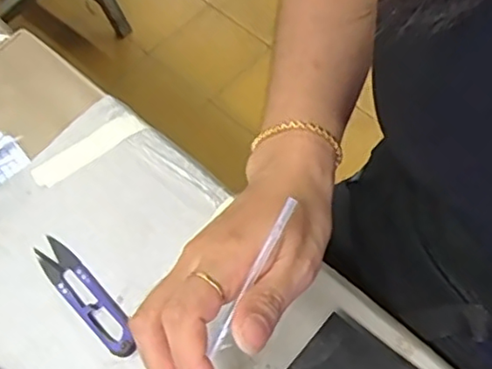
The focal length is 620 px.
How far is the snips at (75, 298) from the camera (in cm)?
40.3
